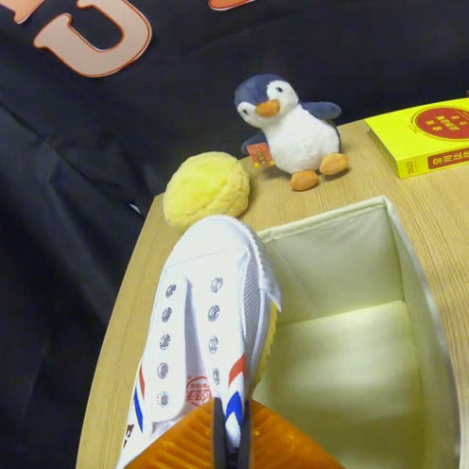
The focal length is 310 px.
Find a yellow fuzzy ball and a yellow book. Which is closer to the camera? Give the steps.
Yellow fuzzy ball: at (206, 189), depth ≈ 46.7 cm
Yellow book: at (448, 137), depth ≈ 34.9 cm
Comparison: 34.9 < 46.7
Closer: yellow book
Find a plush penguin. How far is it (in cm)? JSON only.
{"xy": [291, 132], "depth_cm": 43.1}
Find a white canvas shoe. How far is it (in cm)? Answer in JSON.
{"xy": [201, 320], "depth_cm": 16.1}
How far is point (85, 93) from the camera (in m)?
0.62
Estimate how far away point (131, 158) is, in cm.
82.5
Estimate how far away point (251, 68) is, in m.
0.54
